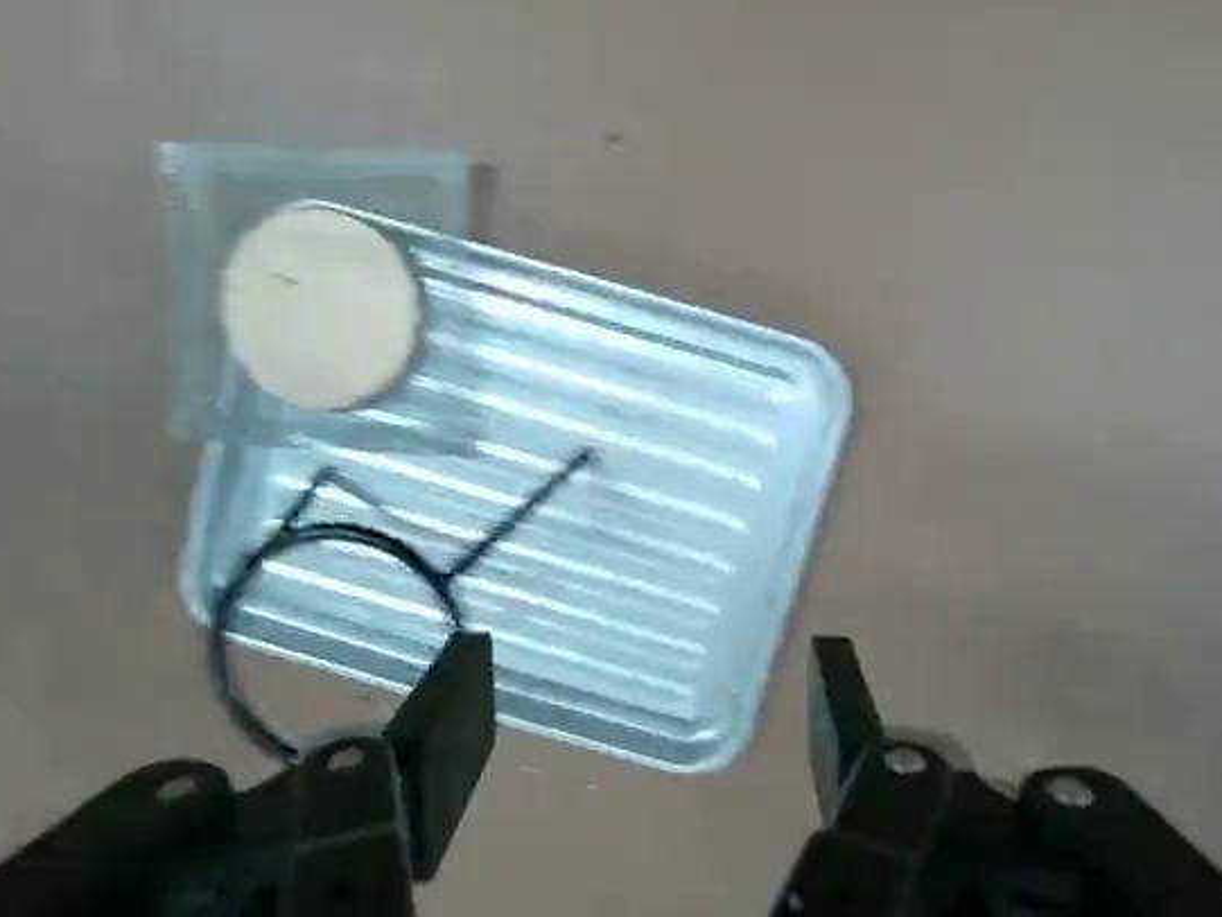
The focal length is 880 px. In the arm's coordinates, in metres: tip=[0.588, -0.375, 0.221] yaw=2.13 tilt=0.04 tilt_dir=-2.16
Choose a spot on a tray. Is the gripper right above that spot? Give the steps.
Tray: at (676, 513)
Spot straight below the gripper: (697, 458)
Gap right in the picture ≈ -0.010 m
Gap up in the picture ≈ -0.025 m
Picture right, in the arm's axes = (cos(yaw), sin(yaw)) = (cos(2.13), sin(2.13)) = (-0.531, 0.848)
Picture up, in the arm's axes = (-sin(yaw), cos(yaw)) = (-0.848, -0.531)
Move = gap right × picture right + gap up × picture up = -0.010 × (-0.531, 0.848) + (-0.025) × (-0.848, -0.531) = (0.027, 0.005) m
New position = tip + move = (0.588, -0.375) + (0.027, 0.005) = (0.615, -0.370) m
Length of the move = √(0.027² + 0.005²) = 0.027 m
Lined up (within 0.02 m)? 0.027 ≥ 0.02, so no
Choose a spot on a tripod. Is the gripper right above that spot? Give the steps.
Tripod: at (337, 531)
Spot straight below the gripper: (697, 458)
Gap right in the picture ≈ -0.159 m
Gap up in the picture ≈ -0.033 m
Picture right, in the arm's axes = (cos(yaw), sin(yaw)) = (cos(2.13), sin(2.13)) = (-0.531, 0.848)
Picture up, in the arm's axes = (-sin(yaw), cos(yaw)) = (-0.848, -0.531)
Move = gap right × picture right + gap up × picture up = -0.159 × (-0.531, 0.848) + (-0.033) × (-0.848, -0.531) = (0.112, -0.117) m
New position = tip + move = (0.588, -0.375) + (0.112, -0.117) = (0.700, -0.492) m
Length of the move = √(0.112² + (-0.117)²) = 0.162 m
Lined up (within 0.02 m)? 0.162 ≥ 0.02, so no
